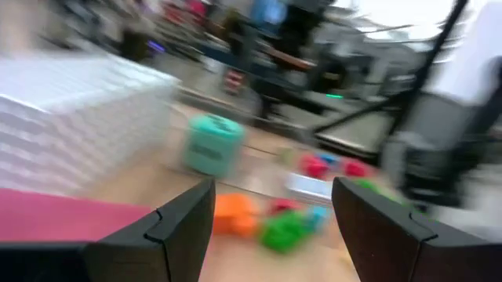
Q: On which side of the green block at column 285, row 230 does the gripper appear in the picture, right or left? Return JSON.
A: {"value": "left"}
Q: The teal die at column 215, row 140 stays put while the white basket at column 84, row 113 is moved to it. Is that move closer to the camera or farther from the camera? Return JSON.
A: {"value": "farther"}
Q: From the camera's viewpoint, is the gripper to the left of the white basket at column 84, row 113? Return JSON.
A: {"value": false}
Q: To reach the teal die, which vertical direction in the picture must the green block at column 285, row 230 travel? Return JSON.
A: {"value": "up"}
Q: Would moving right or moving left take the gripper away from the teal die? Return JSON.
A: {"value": "right"}
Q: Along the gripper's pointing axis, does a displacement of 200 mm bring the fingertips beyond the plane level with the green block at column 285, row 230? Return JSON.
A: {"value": true}
